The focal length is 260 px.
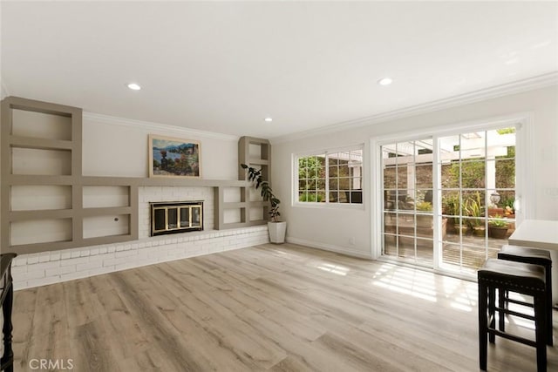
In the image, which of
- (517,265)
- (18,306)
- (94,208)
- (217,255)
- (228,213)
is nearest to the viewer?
(517,265)

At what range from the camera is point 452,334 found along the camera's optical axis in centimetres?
208

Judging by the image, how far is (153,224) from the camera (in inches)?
178

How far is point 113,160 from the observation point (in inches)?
167

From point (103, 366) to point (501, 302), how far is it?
311cm

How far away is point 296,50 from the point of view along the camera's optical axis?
222cm

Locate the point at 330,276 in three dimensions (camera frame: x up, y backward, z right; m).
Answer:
(-1.23, -3.48, 0.70)

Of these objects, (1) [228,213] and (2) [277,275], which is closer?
(2) [277,275]

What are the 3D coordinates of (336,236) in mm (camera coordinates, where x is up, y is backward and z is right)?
(-943, -4805, 1065)

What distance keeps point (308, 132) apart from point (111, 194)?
3.69 m

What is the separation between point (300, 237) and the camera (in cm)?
548

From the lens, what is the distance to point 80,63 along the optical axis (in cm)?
240

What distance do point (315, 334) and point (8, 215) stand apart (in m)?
3.92

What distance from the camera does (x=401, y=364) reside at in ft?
5.71

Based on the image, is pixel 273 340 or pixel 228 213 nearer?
pixel 273 340

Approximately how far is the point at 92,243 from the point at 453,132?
535 centimetres

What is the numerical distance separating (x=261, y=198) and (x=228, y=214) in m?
0.90

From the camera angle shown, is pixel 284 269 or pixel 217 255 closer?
pixel 284 269

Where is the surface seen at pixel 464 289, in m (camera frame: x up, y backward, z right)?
(-1.21, -3.00, 2.16)

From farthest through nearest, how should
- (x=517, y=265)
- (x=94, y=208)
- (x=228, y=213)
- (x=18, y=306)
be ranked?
(x=228, y=213)
(x=94, y=208)
(x=18, y=306)
(x=517, y=265)

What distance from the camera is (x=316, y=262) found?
163 inches

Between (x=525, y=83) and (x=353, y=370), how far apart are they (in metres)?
3.42

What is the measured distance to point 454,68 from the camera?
254 cm
